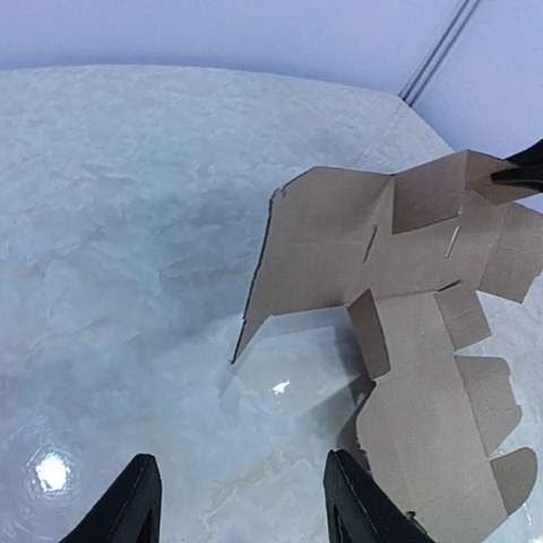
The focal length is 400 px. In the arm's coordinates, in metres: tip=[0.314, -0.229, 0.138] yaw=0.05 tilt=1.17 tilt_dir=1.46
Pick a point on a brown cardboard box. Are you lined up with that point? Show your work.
Brown cardboard box: pixel (402, 248)
Spot straight below the gripper: (159, 510)
Offset right in the image ≈ 0.147 m
Offset up in the image ≈ 0.167 m
Image right, in the arm's axes = (cos(yaw), sin(yaw)) = (cos(0.05), sin(0.05)) = (0.999, 0.050)
Image up, in the arm's axes = (-sin(yaw), cos(yaw)) = (-0.050, 0.999)
Move = offset right × image right + offset up × image up = 0.147 × (0.999, 0.050) + 0.167 × (-0.050, 0.999) = (0.139, 0.174) m
Target = tip + move = (0.314, -0.229) + (0.139, 0.174) = (0.453, -0.055) m
Distance to move = √(0.139² + 0.174²) = 0.223 m
Lined up (within 0.02 m)? 0.223 ≥ 0.02, so no
